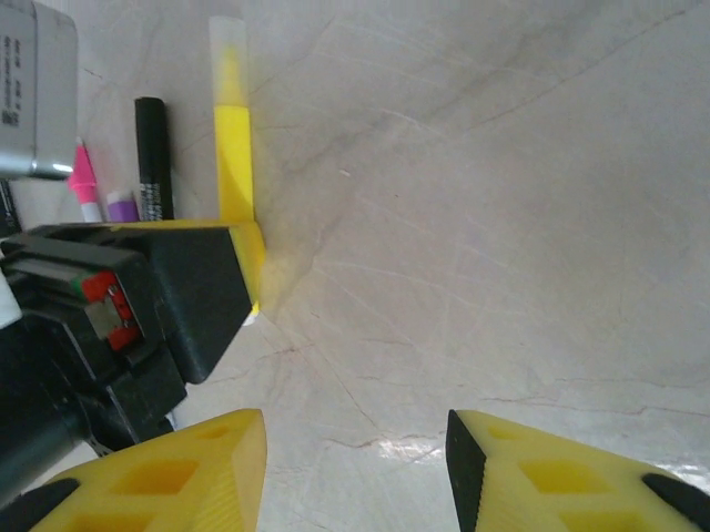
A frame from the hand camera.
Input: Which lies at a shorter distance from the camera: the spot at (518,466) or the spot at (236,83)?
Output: The spot at (518,466) is in front.
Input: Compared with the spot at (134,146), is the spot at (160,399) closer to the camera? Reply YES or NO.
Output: YES
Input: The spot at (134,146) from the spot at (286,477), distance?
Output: About 19.6cm apart.
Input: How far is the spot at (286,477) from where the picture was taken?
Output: It's 22.2cm away.
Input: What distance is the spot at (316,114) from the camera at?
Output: It's about 17.7cm away.
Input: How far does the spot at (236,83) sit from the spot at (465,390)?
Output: About 16.3cm apart.
